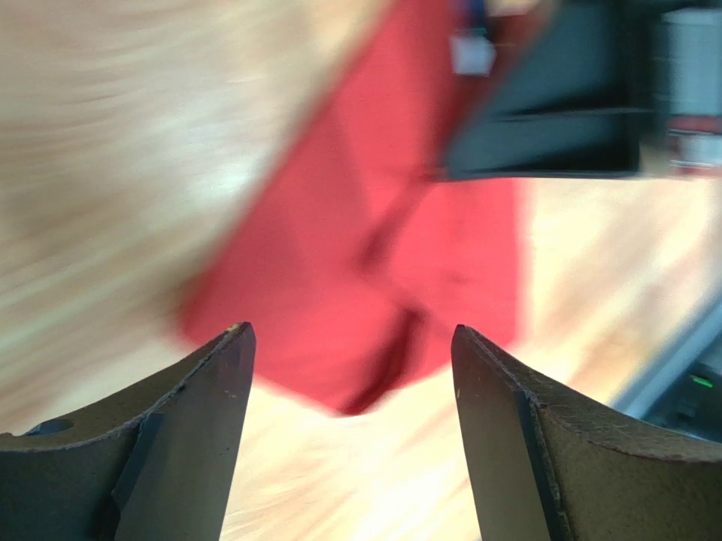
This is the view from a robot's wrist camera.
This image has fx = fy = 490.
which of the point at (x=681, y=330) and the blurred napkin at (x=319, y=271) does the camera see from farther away the point at (x=681, y=330)
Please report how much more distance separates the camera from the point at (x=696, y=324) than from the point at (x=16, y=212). 12.1 inches
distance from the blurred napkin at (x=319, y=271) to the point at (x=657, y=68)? 5.2 inches
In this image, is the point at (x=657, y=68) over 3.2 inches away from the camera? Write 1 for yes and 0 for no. 1
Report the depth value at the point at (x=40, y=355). 5.7 inches
